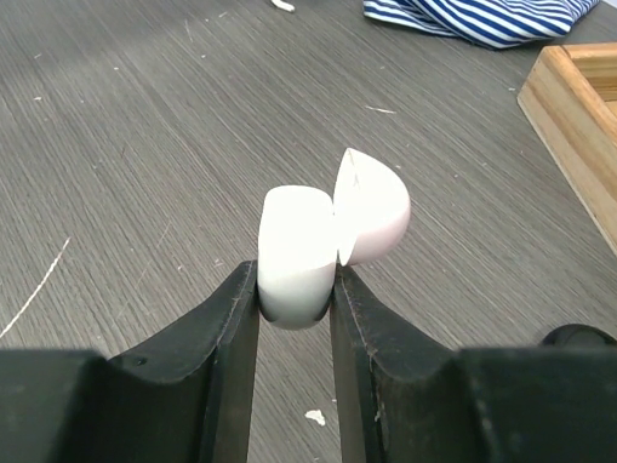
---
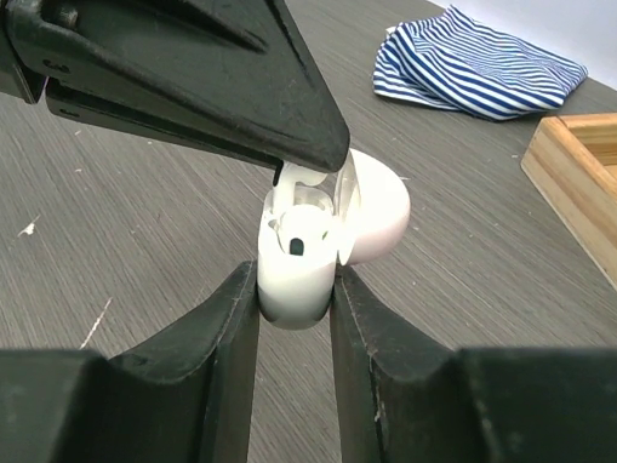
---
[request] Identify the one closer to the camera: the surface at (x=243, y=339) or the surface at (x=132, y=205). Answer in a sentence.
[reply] Depth-wise, of the surface at (x=243, y=339) and the surface at (x=132, y=205), the nearer is the surface at (x=243, y=339).
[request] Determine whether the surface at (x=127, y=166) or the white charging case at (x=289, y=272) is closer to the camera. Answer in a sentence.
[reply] Of the surface at (x=127, y=166) and the white charging case at (x=289, y=272), nearest the camera position is the white charging case at (x=289, y=272).
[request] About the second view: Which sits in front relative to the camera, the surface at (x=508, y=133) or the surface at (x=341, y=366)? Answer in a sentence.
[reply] For the surface at (x=508, y=133) versus the surface at (x=341, y=366), closer to the camera is the surface at (x=341, y=366).
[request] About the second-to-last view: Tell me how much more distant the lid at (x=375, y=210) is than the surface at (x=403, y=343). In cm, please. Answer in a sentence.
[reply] Subtracting the depth of the surface at (x=403, y=343) from that of the lid at (x=375, y=210) gives 3.5 cm.
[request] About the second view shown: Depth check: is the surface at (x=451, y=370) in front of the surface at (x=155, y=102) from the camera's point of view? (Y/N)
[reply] Y
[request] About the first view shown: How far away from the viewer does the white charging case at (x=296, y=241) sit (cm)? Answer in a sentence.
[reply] The distance from the camera to the white charging case at (x=296, y=241) is 12.0 cm.
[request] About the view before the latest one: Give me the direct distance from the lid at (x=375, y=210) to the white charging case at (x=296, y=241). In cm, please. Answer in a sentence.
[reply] As the crow flies, the lid at (x=375, y=210) to the white charging case at (x=296, y=241) is 2.1 cm.
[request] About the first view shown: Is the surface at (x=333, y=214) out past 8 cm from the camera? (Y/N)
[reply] Y
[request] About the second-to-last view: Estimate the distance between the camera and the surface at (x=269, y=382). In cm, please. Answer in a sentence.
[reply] The surface at (x=269, y=382) lies at roughly 25.1 cm from the camera.
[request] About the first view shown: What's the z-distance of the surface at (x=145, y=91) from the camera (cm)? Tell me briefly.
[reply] The surface at (x=145, y=91) sits 37.3 cm from the camera.
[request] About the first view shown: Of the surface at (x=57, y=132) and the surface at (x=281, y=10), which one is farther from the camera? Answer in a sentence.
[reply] For the surface at (x=281, y=10) versus the surface at (x=57, y=132), the deeper object is the surface at (x=281, y=10).
